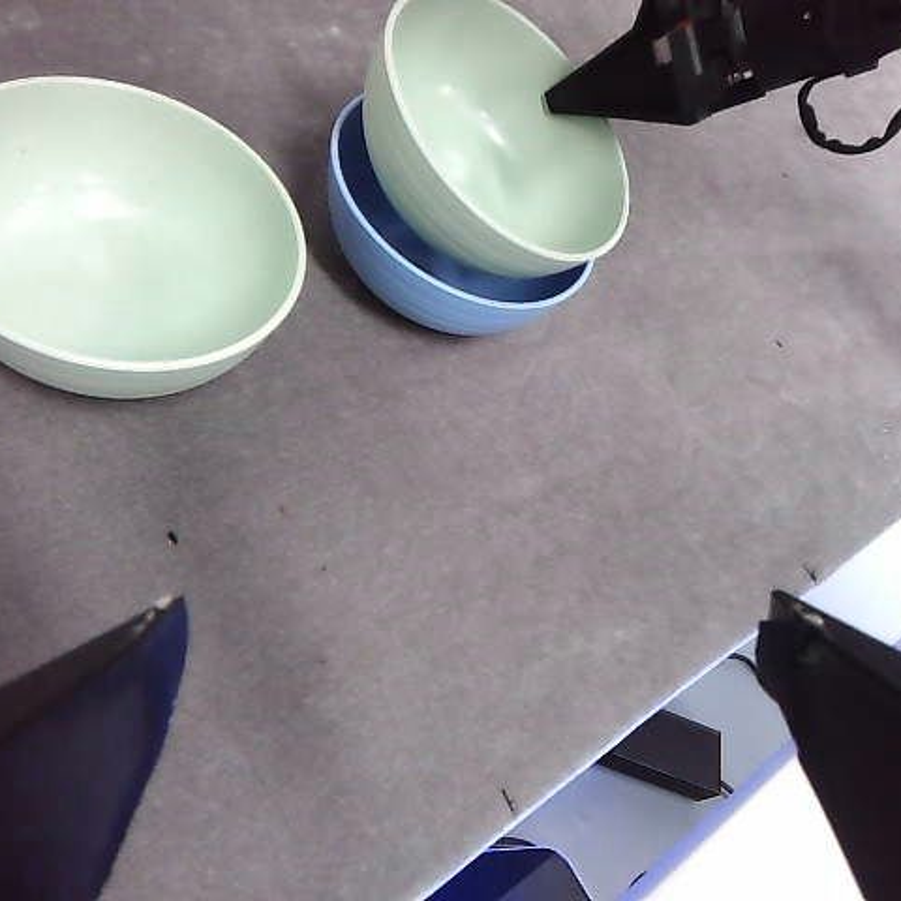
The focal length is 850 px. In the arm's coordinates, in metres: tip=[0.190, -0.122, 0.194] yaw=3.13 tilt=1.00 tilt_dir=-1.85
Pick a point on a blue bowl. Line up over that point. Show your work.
Blue bowl: at (453, 299)
Spot straight below the gripper: (249, 838)
Offset right in the picture ≈ 0.047 m
Offset up in the picture ≈ 0.212 m
Picture right, in the arm's axes = (cos(yaw), sin(yaw)) = (cos(3.13), sin(3.13)) = (-1.000, 0.012)
Picture up, in the arm's axes = (-sin(yaw), cos(yaw)) = (-0.012, -1.000)
Move = offset right × picture right + offset up × picture up = 0.047 × (-1.000, 0.012) + 0.212 × (-0.012, -1.000) = (-0.050, -0.211) m
Target = tip + move = (0.190, -0.122) + (-0.050, -0.211) = (0.140, -0.333) m
Length of the move = √((-0.050)² + (-0.211)²) = 0.217 m
Lined up to begin with (within 0.02 m)? 0.217 ≥ 0.02, so no
